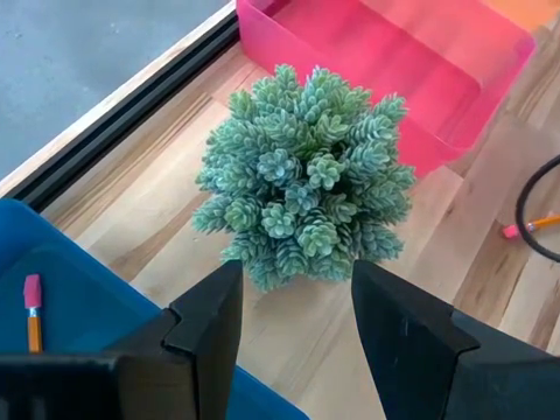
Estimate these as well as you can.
* **pixel <373, 169> camera range (cm):** 20.9
* **pixel <193, 165> distance from viewpoint (cm):** 33.7
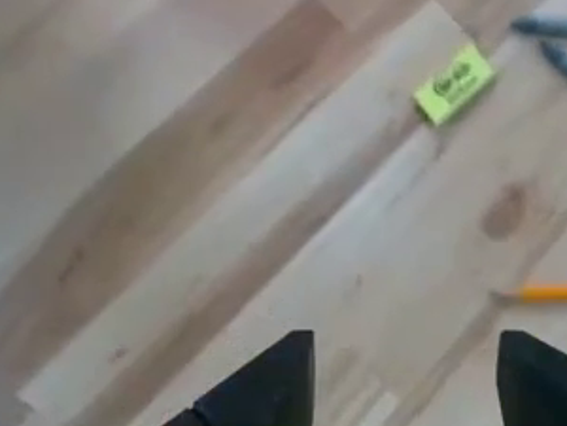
* **pixel <482, 311> camera range (cm):** 30.2
* **pixel <225, 281> distance from viewpoint (cm):** 28.9
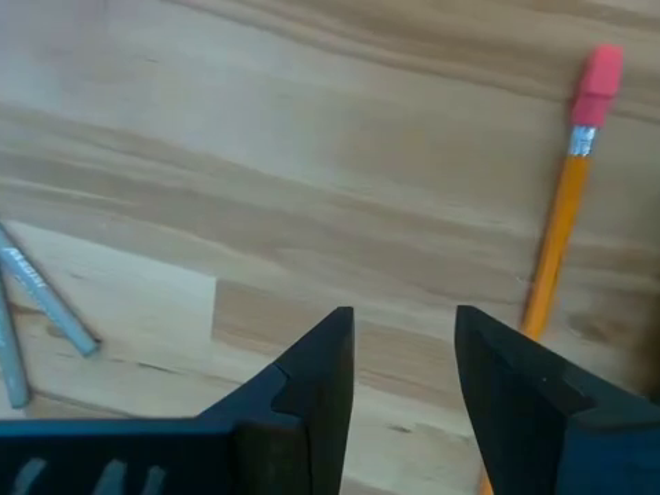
* **pixel <216, 370> camera range (cm):** 21.8
* **pixel <134, 382> distance from viewpoint (cm):** 23.3
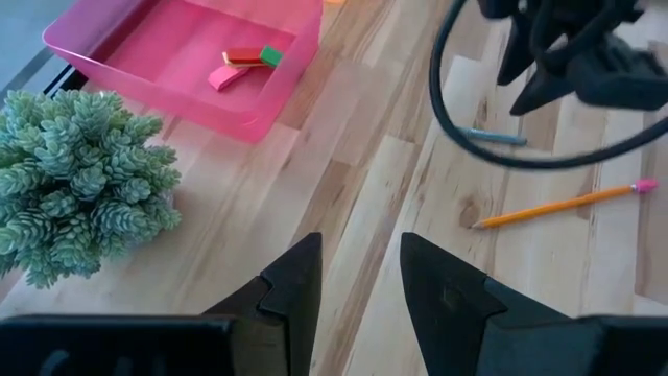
* **pixel <555, 135> camera range (cm):** 36.9
* **pixel <501, 310> distance from viewpoint (cm):** 6.0
